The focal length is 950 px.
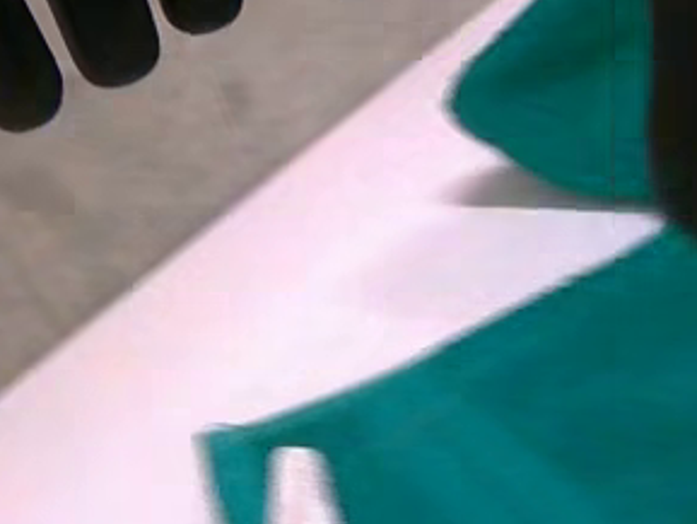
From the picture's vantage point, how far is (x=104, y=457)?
19.38 inches

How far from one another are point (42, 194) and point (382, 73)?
0.329m

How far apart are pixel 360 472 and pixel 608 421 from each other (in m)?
0.092

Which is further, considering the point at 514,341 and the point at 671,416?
the point at 514,341

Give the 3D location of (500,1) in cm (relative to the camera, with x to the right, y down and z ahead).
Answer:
(14.6, -25.1, 90.1)

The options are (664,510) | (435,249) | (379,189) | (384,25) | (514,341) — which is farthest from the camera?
(384,25)

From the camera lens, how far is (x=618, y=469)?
29.6 cm

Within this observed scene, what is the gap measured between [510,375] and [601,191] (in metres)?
0.156

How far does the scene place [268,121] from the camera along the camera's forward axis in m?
0.778

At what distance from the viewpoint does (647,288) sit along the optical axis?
0.344 m

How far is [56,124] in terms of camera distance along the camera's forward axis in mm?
672

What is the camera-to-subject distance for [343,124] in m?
0.809

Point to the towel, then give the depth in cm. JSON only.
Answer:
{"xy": [693, 515], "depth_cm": 27.4}

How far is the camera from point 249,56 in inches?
30.04

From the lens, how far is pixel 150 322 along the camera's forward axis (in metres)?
0.629

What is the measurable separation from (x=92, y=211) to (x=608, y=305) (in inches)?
17.71

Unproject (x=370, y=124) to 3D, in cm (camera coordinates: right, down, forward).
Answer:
(1.7, -11.3, 77.0)

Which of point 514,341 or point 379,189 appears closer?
point 514,341
